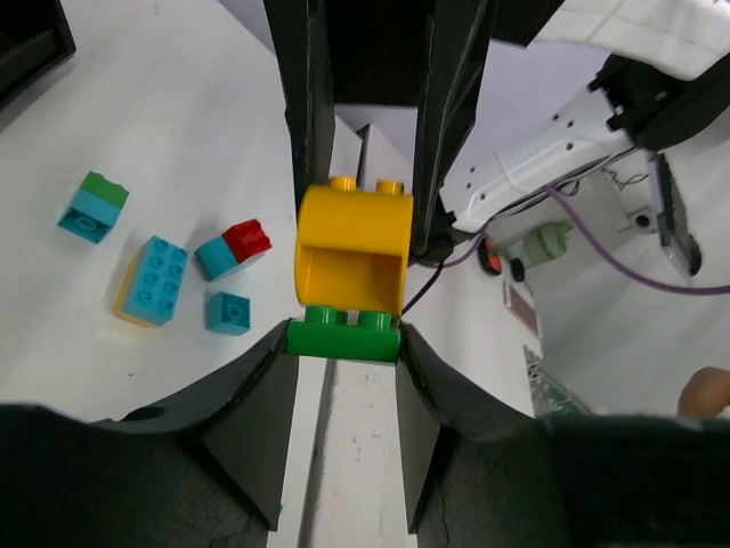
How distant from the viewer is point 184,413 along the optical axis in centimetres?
7.2

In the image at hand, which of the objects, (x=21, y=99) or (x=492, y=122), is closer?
(x=21, y=99)

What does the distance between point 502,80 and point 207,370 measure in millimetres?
629

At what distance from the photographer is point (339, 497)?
16.78 inches

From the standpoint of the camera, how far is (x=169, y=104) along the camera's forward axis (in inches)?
18.56

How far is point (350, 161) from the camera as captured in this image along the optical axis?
71.1cm

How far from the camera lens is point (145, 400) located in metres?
0.34

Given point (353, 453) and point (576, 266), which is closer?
point (353, 453)

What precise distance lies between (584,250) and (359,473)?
87.8 centimetres

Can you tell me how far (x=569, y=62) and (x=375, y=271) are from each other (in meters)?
0.71

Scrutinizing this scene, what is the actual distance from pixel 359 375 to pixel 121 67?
0.41 meters

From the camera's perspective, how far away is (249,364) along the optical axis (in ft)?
0.33

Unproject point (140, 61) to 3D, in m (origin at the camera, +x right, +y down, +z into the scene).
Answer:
(-0.234, -0.227, 0.464)

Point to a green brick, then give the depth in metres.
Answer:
(342, 337), 0.124 metres

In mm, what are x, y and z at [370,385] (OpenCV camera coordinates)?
(8, 128, 526)

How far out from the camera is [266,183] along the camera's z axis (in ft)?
1.76

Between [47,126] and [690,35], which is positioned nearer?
[690,35]

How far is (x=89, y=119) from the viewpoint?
39.4cm

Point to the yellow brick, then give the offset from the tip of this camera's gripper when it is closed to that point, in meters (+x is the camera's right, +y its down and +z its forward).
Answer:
(351, 246), offset (0.003, -0.026, -0.027)
